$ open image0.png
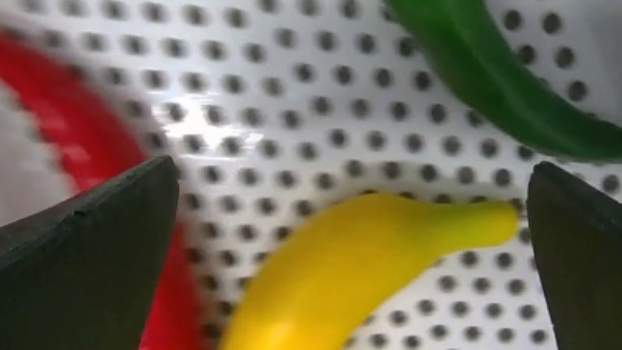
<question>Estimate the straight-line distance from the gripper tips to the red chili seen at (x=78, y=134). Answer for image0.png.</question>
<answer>Approx. 82 mm</answer>
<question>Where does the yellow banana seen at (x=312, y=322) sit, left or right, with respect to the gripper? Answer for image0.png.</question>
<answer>Left</answer>
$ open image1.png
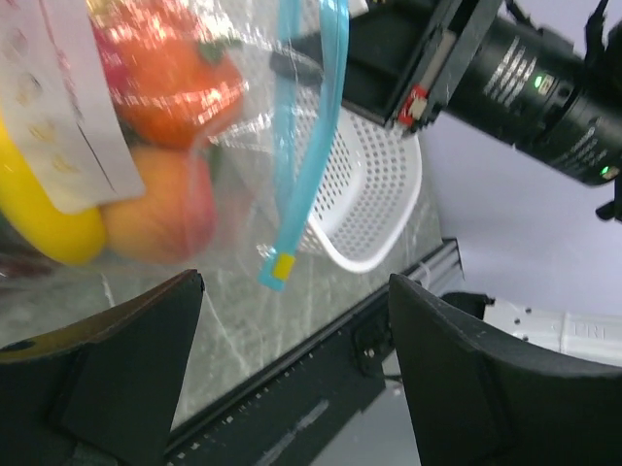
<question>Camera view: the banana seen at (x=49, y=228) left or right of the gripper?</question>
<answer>Left</answer>
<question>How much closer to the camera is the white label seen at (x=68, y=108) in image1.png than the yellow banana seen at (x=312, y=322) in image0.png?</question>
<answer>29 mm</answer>
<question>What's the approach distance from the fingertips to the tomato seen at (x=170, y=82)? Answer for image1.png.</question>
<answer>Approx. 84 mm</answer>
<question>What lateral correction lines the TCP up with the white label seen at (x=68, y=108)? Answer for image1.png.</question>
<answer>90 mm left</answer>
